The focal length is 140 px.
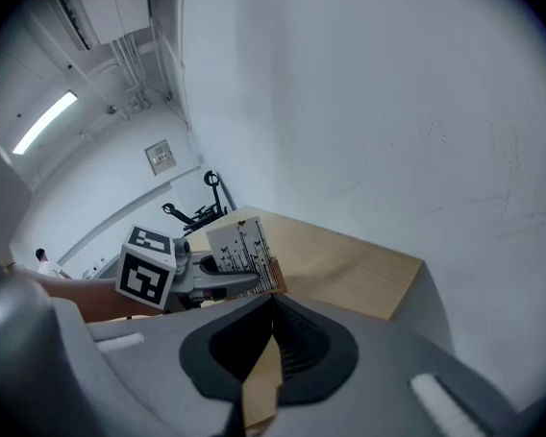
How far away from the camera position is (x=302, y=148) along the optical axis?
290 mm

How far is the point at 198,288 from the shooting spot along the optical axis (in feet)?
0.54

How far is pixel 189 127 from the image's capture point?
2084 mm

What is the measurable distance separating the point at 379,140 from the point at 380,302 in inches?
8.18

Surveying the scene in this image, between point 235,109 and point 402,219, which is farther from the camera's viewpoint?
point 235,109

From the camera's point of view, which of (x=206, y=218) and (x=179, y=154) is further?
(x=179, y=154)

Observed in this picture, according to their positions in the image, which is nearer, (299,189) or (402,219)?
(402,219)

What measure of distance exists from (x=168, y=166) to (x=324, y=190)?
298.9 cm

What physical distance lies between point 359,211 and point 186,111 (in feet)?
8.18

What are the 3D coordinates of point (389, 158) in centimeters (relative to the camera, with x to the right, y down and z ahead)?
(15.1, -7.9, 15.1)

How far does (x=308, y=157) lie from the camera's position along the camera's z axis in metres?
0.29

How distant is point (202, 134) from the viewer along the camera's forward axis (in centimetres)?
133.7

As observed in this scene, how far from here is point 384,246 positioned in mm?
209

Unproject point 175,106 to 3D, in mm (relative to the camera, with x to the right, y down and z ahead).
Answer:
(-1832, -2126, 2055)

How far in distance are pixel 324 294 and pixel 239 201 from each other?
109.3 centimetres

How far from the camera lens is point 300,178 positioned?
346mm

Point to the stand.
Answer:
[241, 245]

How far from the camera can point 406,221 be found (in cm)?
16.2
